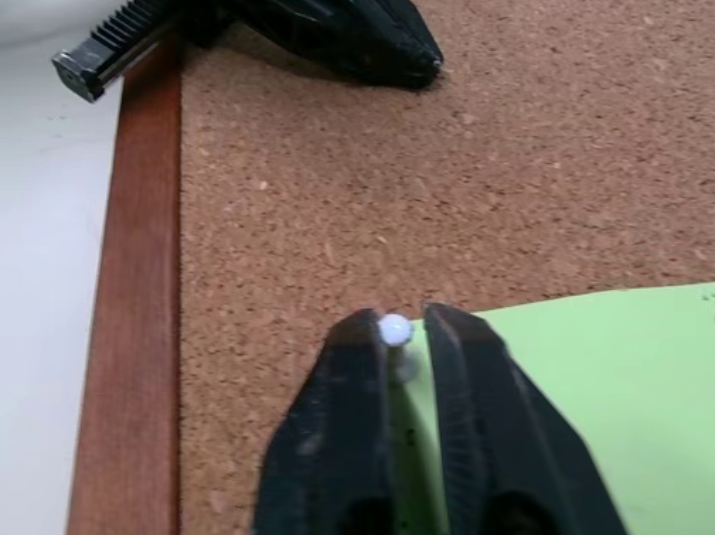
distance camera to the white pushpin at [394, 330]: 3.8 in
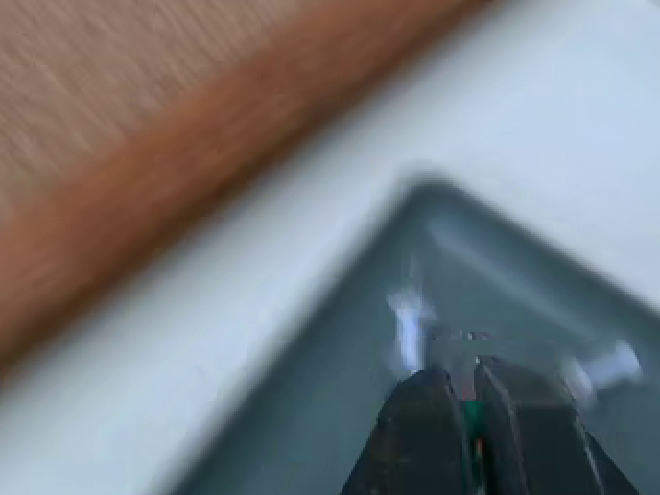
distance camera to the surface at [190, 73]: 5.9 in
